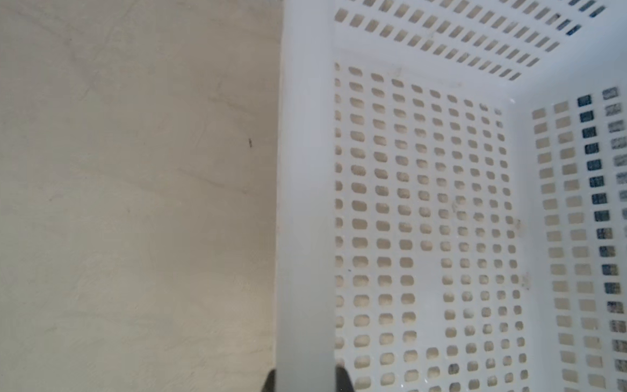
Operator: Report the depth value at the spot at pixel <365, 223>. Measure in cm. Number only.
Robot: 22
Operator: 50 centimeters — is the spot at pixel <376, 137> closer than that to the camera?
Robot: Yes
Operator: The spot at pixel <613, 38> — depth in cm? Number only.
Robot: 24
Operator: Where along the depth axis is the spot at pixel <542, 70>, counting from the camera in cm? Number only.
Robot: 27
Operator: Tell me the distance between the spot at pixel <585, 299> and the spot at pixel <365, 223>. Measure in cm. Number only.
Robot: 16
